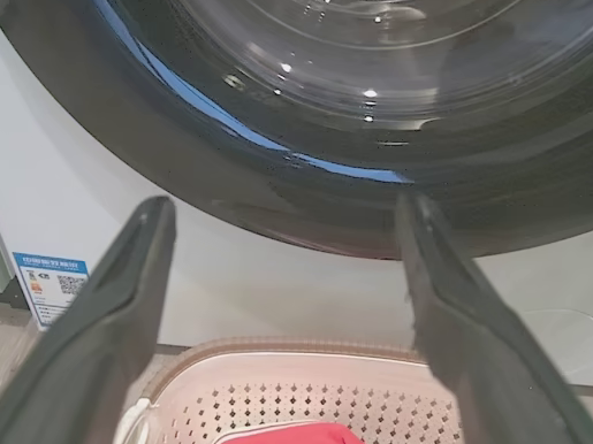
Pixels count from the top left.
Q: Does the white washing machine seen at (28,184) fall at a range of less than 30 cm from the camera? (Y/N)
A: N.
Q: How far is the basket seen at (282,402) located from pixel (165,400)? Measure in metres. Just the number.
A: 0.098
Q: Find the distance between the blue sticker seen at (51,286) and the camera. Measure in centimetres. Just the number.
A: 54.7
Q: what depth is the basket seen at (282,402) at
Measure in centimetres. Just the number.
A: 48.3
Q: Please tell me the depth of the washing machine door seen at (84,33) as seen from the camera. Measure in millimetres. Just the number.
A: 327
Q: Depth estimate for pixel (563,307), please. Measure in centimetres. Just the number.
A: 50.1
